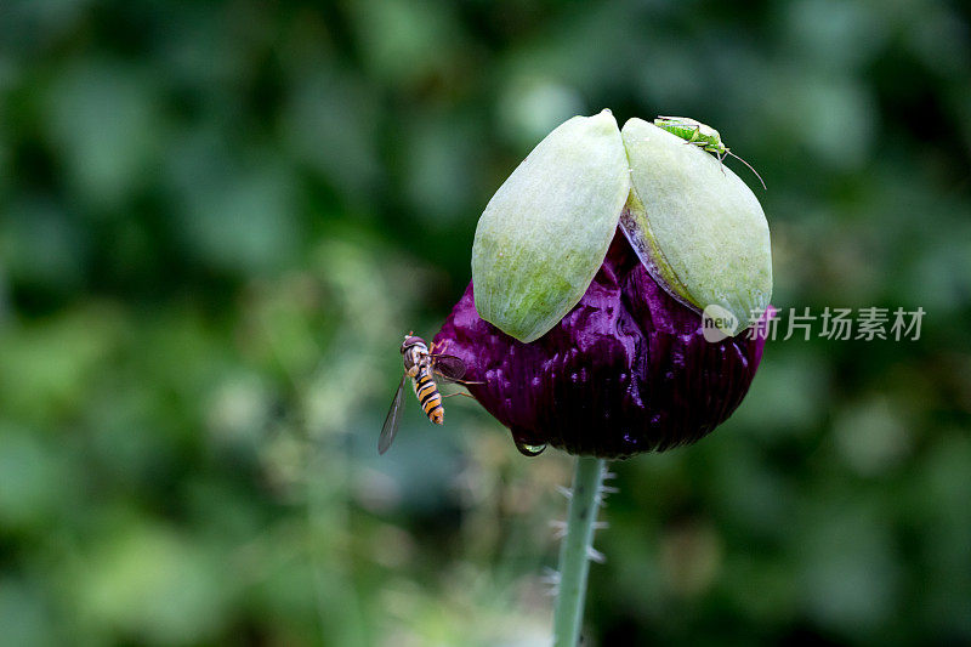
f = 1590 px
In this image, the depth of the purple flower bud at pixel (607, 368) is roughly 0.164 meters.
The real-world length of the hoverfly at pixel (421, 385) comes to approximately 0.014 meters.
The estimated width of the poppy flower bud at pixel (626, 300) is 0.035 meters.
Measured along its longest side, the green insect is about 0.013 meters.
